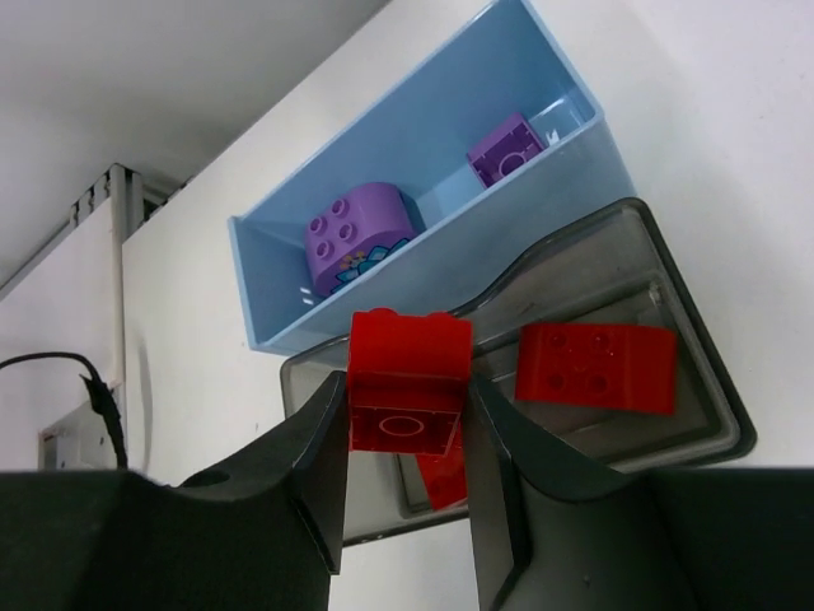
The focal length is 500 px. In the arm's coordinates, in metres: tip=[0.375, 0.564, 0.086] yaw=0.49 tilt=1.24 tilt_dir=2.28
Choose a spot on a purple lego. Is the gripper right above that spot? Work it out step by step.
Purple lego: at (365, 225)
Where the gripper would land: (406, 384)
Error right in the picture ≈ -0.054 m
Error up in the picture ≈ 0.090 m
Picture right, in the arm's axes = (cos(yaw), sin(yaw)) = (cos(0.49), sin(0.49)) = (0.882, 0.471)
Picture up, in the arm's axes = (-sin(yaw), cos(yaw)) = (-0.471, 0.882)
Move = error right × picture right + error up × picture up = -0.054 × (0.882, 0.471) + 0.090 × (-0.471, 0.882) = (-0.090, 0.054) m
Target = tip + move = (0.375, 0.564) + (-0.090, 0.054) = (0.285, 0.618) m
Distance to move = √((-0.090)² + 0.054²) = 0.105 m
Lined up (within 0.02 m)? 0.105 ≥ 0.02, so no
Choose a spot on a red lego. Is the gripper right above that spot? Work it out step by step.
Red lego: at (598, 365)
Where the gripper would land: (406, 384)
Error right in the picture ≈ 0.042 m
Error up in the picture ≈ 0.014 m
Picture right, in the arm's axes = (cos(yaw), sin(yaw)) = (cos(0.49), sin(0.49)) = (0.882, 0.471)
Picture up, in the arm's axes = (-sin(yaw), cos(yaw)) = (-0.471, 0.882)
Move = error right × picture right + error up × picture up = 0.042 × (0.882, 0.471) + 0.014 × (-0.471, 0.882) = (0.030, 0.032) m
Target = tip + move = (0.375, 0.564) + (0.030, 0.032) = (0.405, 0.596) m
Distance to move = √(0.030² + 0.032²) = 0.044 m
Lined up (within 0.02 m)? 0.044 ≥ 0.02, so no
